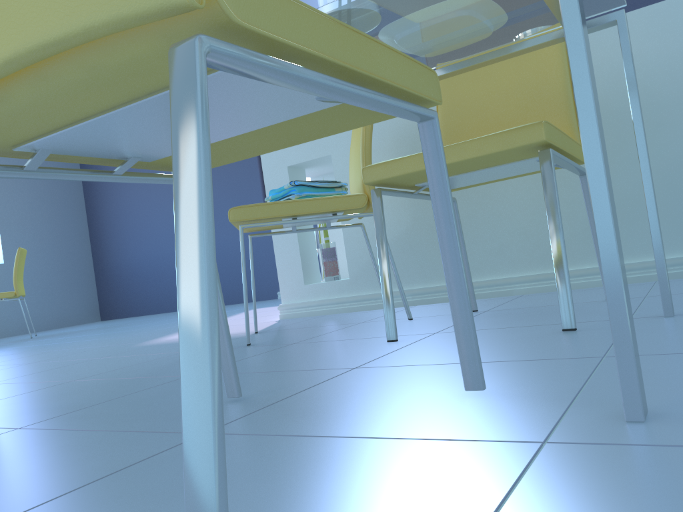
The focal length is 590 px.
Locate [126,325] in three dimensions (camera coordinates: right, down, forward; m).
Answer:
(-1.59, 0.51, 4.38)

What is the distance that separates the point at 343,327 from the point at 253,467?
3.98 feet

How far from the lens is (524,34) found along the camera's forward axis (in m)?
1.18

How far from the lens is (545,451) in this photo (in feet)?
1.54

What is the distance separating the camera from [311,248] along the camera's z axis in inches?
98.1

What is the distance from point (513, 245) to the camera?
1.97 meters

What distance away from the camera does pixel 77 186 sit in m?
6.53

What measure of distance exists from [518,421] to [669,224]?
1.43 meters

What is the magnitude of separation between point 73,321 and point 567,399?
6467mm

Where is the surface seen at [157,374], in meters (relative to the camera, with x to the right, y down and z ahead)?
(-0.40, 0.26, 1.29)

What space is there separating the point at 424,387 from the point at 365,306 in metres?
1.49

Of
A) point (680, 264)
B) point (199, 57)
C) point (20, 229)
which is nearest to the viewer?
point (199, 57)

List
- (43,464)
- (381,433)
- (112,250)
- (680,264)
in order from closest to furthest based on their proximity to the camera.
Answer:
(381,433) → (43,464) → (680,264) → (112,250)

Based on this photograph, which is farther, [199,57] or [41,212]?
[41,212]

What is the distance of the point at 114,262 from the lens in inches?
251

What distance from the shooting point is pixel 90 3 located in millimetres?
360

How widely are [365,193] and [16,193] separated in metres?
5.39

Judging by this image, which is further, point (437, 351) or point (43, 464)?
point (437, 351)

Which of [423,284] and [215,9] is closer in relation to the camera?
[215,9]

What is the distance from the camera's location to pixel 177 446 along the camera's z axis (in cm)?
65

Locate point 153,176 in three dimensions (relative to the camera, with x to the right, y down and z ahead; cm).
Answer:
(-24, -10, 76)

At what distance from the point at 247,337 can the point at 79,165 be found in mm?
5799

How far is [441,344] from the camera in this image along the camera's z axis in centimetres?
112
